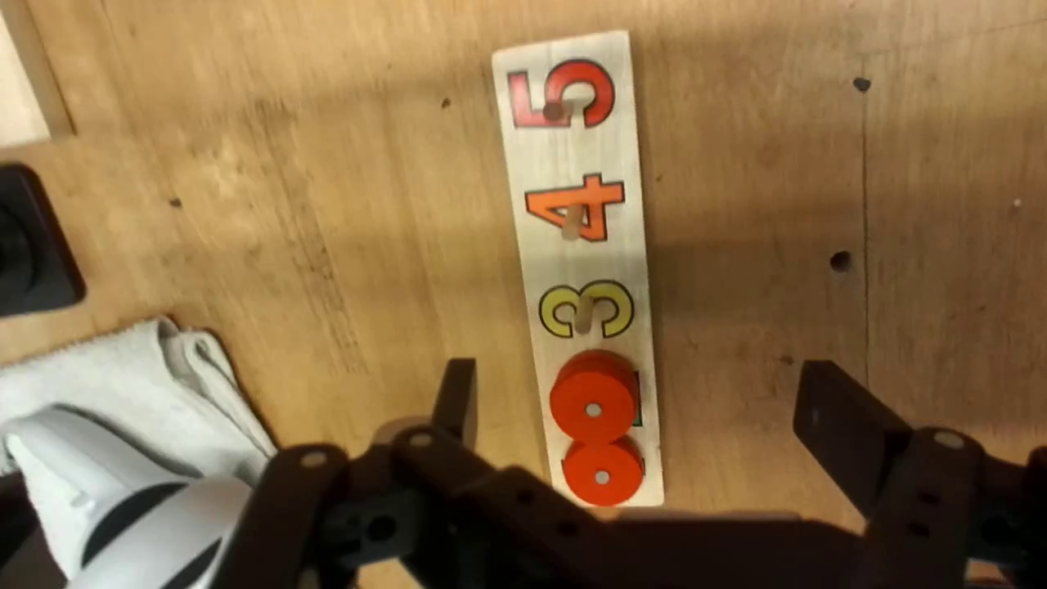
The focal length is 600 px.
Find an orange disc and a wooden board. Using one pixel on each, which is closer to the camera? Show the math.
Orange disc: at (601, 467), depth ≈ 27.4 cm
Wooden board: at (572, 154), depth ≈ 24.1 cm
Compare the depths: 24.1 < 27.4
Answer: wooden board
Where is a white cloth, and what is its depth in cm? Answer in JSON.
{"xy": [147, 377], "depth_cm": 30.0}
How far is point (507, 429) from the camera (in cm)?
30.1
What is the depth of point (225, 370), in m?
0.310
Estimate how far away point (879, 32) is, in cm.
22.1
